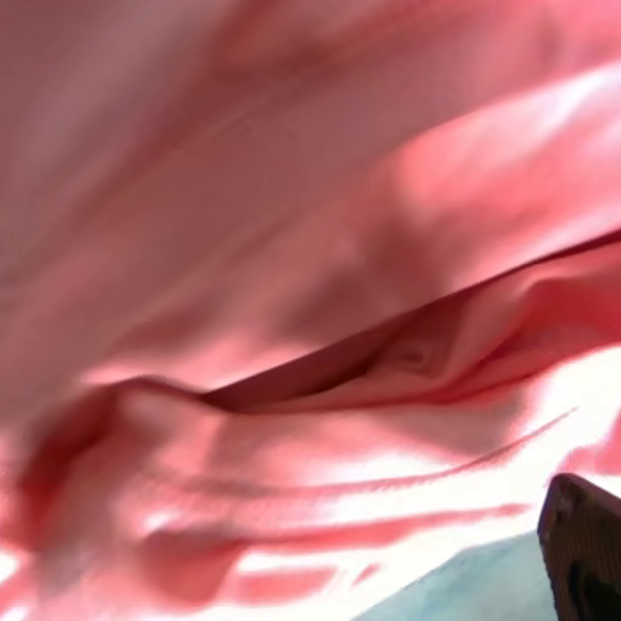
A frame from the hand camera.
the pink fabric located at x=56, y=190 vertical displacement from fingertip boresight, wrist camera: up: 4.3 cm
measured depth of the pink fabric: 10.8 cm
the pink fabric lateral displacement from the fingertips: left: 3.7 cm
